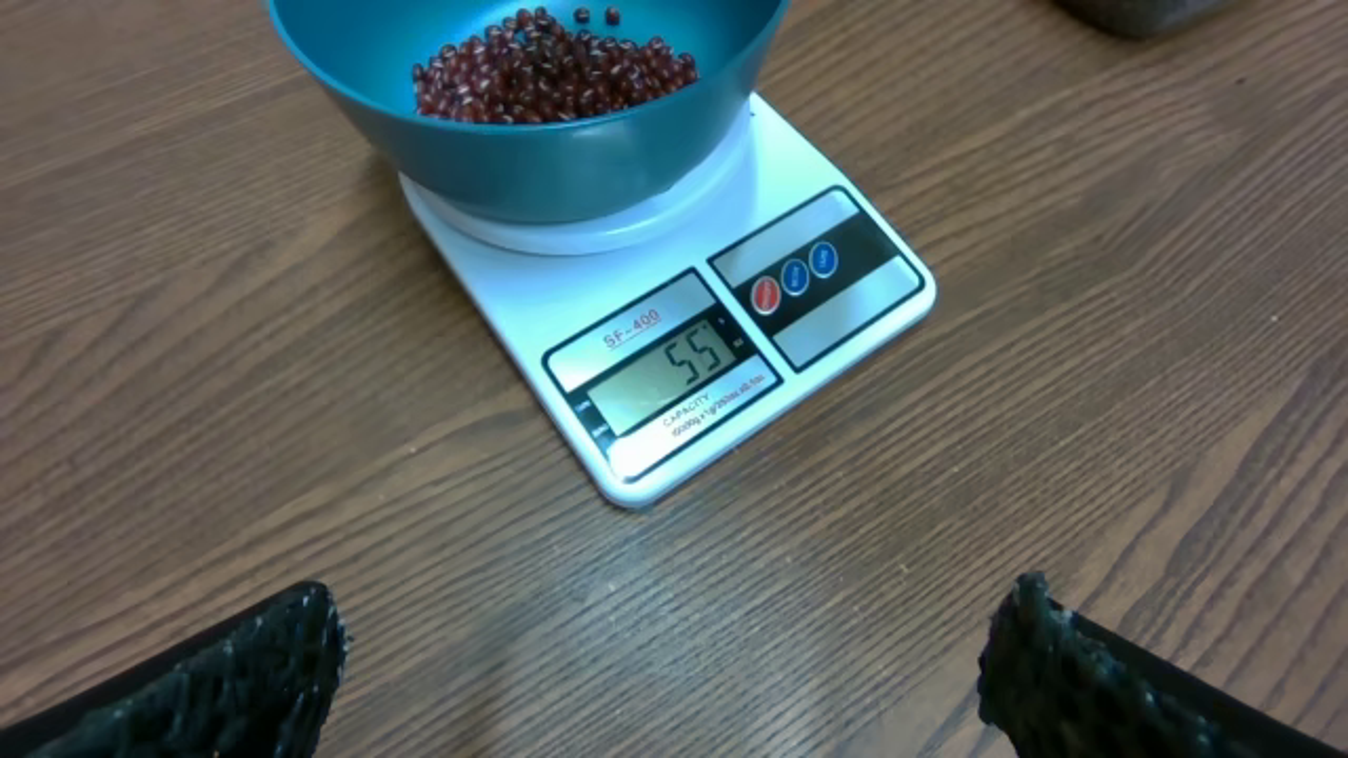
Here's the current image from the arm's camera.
- From what you can see, is the display narrow enough to fit between fingers opened to 0.008 meters?
- No
- Looking from the blue bowl at (550, 171) in the image, is the display up or down?
- Down
- vertically in the picture, does the scale at (681, 312) go down or up to reach the blue bowl at (550, 171)?
- Up
